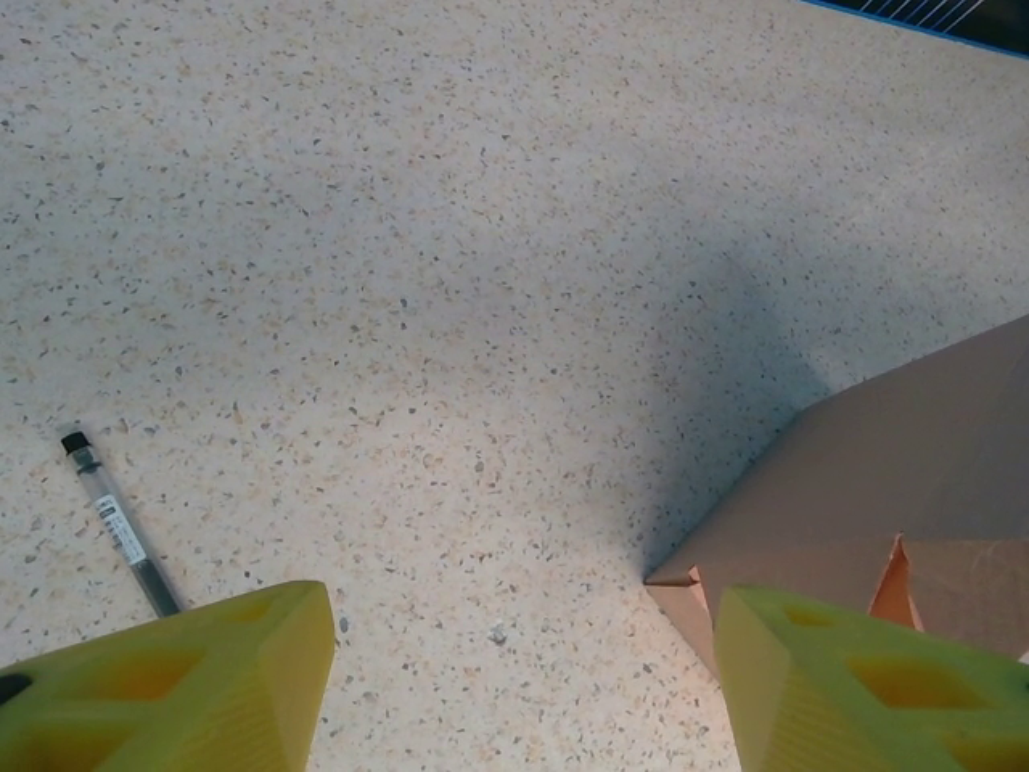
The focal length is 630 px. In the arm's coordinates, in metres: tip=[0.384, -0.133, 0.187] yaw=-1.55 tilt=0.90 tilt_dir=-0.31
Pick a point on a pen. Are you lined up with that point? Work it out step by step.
Pen: at (122, 529)
Spot straight below the gripper: (354, 618)
Gap right in the picture ≈ -0.084 m
Gap up in the picture ≈ 0.028 m
Picture right, in the arm's axes = (cos(yaw), sin(yaw)) = (cos(-1.55), sin(-1.55)) = (0.021, -1.000)
Picture up, in the arm's axes = (-sin(yaw), cos(yaw)) = (1.000, 0.021)
Move = gap right × picture right + gap up × picture up = -0.084 × (0.021, -1.000) + 0.028 × (1.000, 0.021) = (0.026, 0.085) m
New position = tip + move = (0.384, -0.133) + (0.026, 0.085) = (0.410, -0.048) m
Distance to move = √(0.026² + 0.085²) = 0.089 m
Lined up (within 0.02 m)? 0.089 ≥ 0.02, so no
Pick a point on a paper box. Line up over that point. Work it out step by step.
Paper box: at (885, 507)
Spot straight below the gripper: (354, 618)
Gap right in the picture ≈ 0.141 m
Gap up in the picture ≈ 0.033 m
Picture right, in the arm's axes = (cos(yaw), sin(yaw)) = (cos(-1.55), sin(-1.55)) = (0.021, -1.000)
Picture up, in the arm's axes = (-sin(yaw), cos(yaw)) = (1.000, 0.021)
Move = gap right × picture right + gap up × picture up = 0.141 × (0.021, -1.000) + 0.033 × (1.000, 0.021) = (0.036, -0.140) m
New position = tip + move = (0.384, -0.133) + (0.036, -0.140) = (0.420, -0.273) m
Distance to move = √(0.036² + (-0.140)²) = 0.145 m
Lined up already (within 0.02 m)? 0.145 ≥ 0.02, so no
